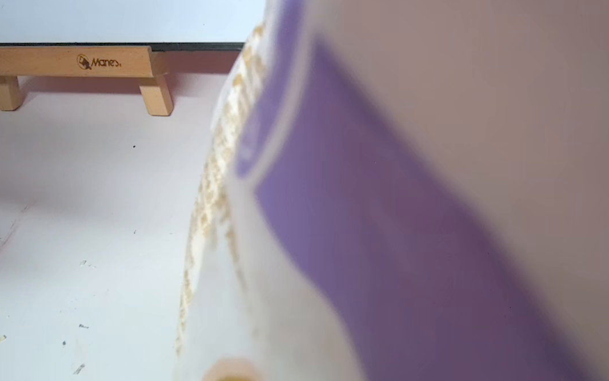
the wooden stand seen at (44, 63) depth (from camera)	0.31 metres
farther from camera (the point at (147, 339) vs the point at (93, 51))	the point at (93, 51)
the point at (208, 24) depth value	0.30 metres
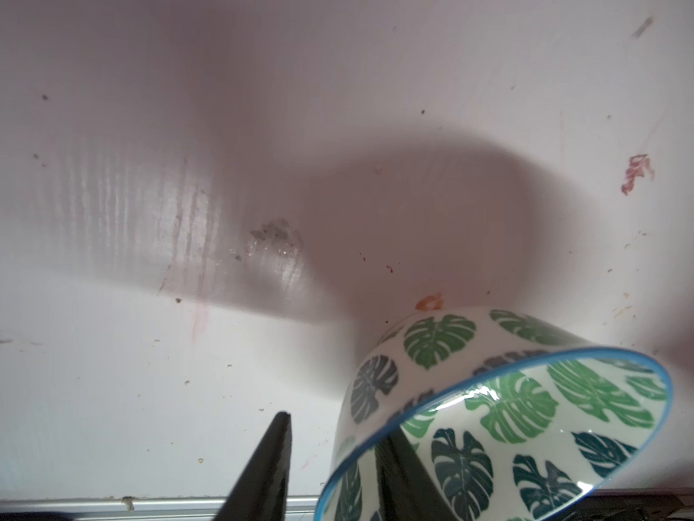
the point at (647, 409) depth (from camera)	0.10 metres
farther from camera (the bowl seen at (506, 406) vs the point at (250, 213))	the bowl seen at (506, 406)
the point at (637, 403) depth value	0.11 metres
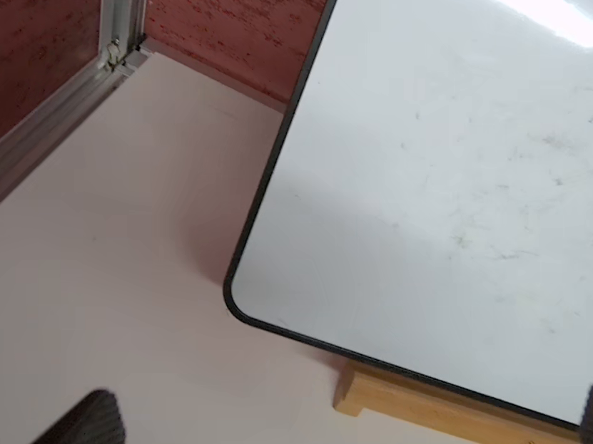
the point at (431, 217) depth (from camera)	0.30 metres
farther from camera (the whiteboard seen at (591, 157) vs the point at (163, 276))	the point at (163, 276)
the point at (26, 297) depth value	0.35 metres
